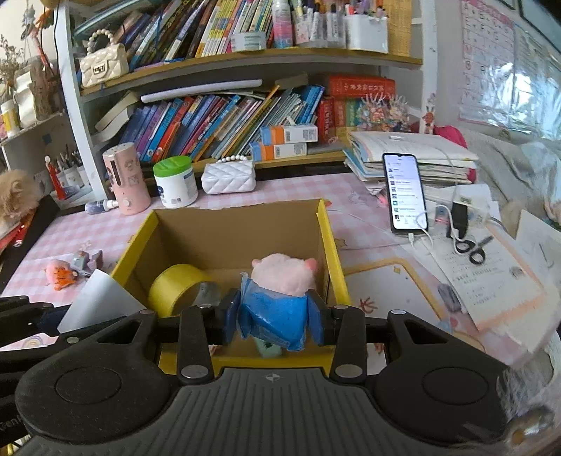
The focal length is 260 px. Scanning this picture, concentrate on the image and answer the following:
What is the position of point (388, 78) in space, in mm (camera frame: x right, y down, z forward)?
(421, -554, 748)

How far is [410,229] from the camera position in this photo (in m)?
0.419

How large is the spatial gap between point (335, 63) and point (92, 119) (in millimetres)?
745

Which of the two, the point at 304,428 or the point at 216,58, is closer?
the point at 304,428

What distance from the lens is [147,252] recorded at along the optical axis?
12.66 inches

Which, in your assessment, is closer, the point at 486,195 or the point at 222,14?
the point at 486,195

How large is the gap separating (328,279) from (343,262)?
0.138 m

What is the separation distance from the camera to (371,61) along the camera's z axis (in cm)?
57.6

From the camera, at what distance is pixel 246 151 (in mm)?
691

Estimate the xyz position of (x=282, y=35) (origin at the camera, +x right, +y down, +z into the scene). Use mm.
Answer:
(29, -475, 501)

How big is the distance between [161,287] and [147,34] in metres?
0.601

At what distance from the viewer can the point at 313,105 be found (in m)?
0.651

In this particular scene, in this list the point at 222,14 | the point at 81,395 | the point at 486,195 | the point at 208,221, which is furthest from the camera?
the point at 222,14

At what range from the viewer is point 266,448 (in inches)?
1.37

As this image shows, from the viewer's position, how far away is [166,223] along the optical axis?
1.160 feet

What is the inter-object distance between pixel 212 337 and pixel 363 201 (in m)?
0.522

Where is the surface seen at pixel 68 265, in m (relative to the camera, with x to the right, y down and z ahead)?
(-0.374, 0.058, 0.380)

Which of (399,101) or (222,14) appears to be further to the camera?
(399,101)

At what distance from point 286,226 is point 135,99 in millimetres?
553

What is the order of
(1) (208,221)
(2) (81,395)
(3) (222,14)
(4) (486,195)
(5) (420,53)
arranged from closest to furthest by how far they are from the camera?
(2) (81,395) < (1) (208,221) < (4) (486,195) < (3) (222,14) < (5) (420,53)

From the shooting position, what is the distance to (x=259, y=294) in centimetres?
12.8

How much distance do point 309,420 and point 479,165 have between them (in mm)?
1117

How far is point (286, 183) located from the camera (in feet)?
2.079
